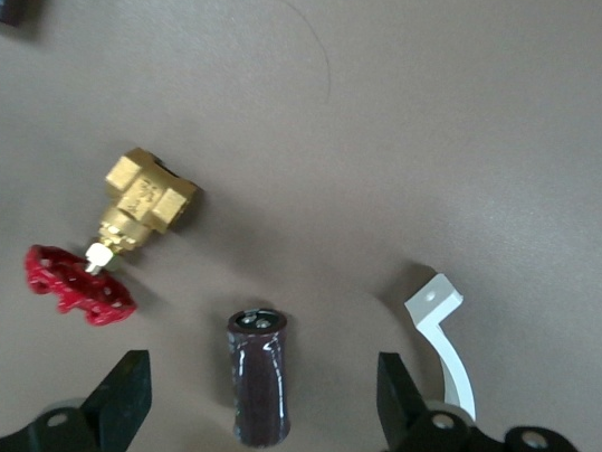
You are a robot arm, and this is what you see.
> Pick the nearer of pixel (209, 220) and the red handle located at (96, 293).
the red handle located at (96, 293)
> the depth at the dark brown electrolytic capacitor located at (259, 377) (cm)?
It's about 20.6 cm away.
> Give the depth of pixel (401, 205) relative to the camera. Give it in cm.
I'd estimate 21.7 cm.
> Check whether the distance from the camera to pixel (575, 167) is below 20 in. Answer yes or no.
yes
